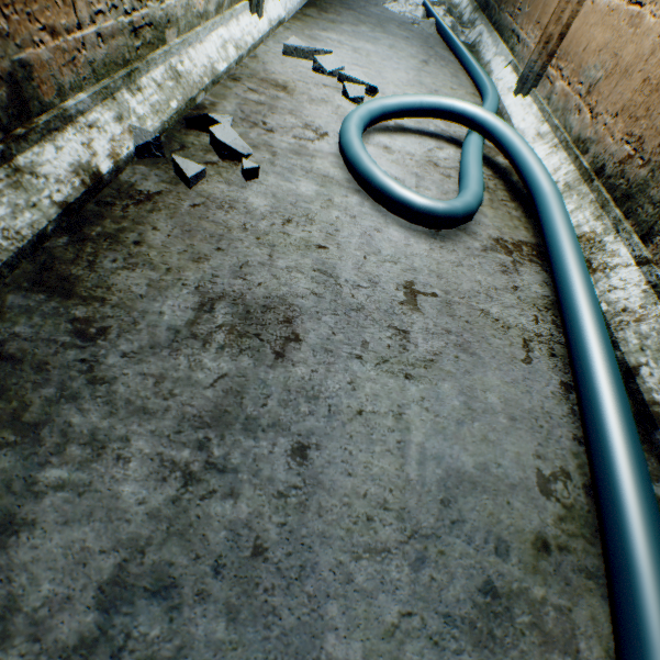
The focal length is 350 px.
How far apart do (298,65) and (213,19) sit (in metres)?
0.51

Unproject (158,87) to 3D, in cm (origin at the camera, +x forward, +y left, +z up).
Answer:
(125, 60, 85)

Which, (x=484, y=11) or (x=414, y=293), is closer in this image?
(x=414, y=293)

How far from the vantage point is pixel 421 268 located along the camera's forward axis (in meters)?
1.08

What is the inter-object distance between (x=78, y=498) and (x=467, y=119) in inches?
76.1

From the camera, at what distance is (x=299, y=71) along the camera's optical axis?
1935 mm

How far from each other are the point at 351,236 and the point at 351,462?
0.70 m

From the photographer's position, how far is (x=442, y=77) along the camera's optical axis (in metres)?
2.44

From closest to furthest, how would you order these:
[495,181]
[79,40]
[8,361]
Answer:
[8,361]
[79,40]
[495,181]

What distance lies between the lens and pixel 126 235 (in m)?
0.92

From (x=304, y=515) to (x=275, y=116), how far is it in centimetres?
156

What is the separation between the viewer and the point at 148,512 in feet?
1.82

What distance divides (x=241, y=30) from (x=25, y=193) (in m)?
1.64

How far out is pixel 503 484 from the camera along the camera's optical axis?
0.69m

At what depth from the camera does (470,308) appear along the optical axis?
1008mm

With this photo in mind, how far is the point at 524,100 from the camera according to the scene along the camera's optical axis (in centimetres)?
207

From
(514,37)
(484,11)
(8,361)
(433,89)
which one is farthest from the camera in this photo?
(484,11)

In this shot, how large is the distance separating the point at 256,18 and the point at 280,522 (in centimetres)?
258

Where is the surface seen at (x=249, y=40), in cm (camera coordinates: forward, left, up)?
(193, 43, 156)

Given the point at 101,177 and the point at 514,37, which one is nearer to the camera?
the point at 101,177

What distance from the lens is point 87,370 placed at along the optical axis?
2.22ft

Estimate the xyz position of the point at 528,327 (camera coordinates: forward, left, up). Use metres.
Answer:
(1.00, -0.57, 0.00)

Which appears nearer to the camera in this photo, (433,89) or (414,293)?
(414,293)
